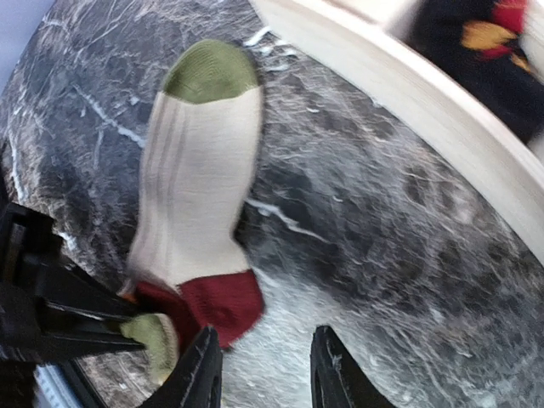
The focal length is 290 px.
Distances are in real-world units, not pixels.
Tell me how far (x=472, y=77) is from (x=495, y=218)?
2.80 inches

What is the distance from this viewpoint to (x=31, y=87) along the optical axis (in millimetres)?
285

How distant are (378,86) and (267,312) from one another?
12.9cm

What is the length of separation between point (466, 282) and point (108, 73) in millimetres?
304

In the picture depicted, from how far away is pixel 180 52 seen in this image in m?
0.19

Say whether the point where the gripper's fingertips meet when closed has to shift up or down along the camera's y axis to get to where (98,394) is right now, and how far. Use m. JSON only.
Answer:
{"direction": "down", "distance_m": 0.122}

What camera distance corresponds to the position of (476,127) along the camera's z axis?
0.269 ft

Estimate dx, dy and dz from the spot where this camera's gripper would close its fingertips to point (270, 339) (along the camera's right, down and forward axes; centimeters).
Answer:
(0.3, 2.3, 5.6)

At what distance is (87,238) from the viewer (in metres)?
0.21

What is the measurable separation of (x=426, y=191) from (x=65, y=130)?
0.30 metres

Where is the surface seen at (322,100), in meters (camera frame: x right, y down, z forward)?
(0.032, -0.057, 0.151)

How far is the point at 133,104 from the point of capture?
0.20 meters

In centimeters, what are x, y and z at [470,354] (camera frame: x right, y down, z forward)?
(10.8, 7.9, 11.2)

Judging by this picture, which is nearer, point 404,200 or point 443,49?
point 443,49

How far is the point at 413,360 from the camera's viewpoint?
4.83 inches

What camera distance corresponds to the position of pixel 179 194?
17.0 cm

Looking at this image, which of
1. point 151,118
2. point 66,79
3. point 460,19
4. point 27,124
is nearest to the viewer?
point 460,19

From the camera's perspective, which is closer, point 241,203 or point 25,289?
point 25,289

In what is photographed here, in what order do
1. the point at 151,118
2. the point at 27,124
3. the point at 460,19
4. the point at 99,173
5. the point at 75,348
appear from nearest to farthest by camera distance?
the point at 460,19 < the point at 75,348 < the point at 151,118 < the point at 99,173 < the point at 27,124

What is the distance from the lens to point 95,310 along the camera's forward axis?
13.0 centimetres

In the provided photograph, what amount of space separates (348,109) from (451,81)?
0.222 ft

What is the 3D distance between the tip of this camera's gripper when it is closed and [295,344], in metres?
0.06

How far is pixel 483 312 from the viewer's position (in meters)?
0.11

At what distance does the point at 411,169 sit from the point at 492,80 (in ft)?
0.20

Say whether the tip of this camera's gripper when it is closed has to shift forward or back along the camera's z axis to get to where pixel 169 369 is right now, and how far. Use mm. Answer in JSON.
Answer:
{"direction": "forward", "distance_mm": 28}

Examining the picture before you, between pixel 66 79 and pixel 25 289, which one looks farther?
pixel 66 79

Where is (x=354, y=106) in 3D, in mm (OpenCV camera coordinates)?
(49, -52, 145)
